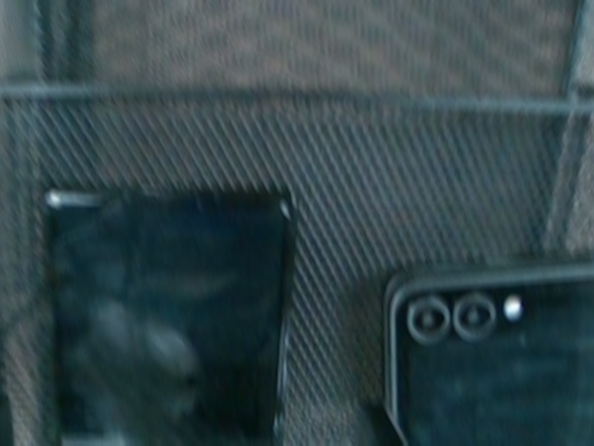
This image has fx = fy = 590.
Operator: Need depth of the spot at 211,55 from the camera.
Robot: around 10.8 in
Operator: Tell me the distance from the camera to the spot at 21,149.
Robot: around 6.9 in
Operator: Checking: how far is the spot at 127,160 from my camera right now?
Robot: around 11.0 in
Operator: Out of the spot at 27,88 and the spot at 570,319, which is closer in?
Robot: the spot at 27,88
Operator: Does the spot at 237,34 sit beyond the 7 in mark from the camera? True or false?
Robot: true
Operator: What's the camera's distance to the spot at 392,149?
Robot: around 11.7 in
